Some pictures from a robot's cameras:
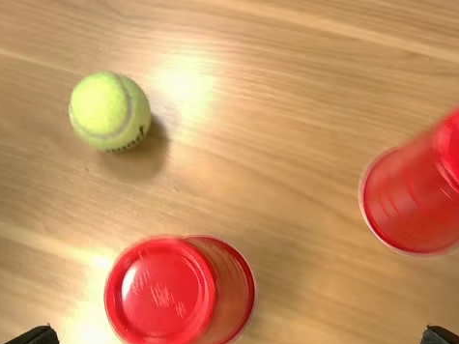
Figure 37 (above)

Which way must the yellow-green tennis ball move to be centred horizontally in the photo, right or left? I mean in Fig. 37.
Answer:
Right.
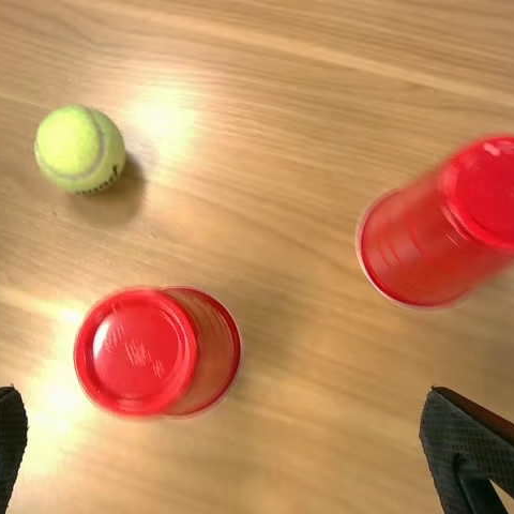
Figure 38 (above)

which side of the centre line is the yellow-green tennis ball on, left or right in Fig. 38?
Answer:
Left.
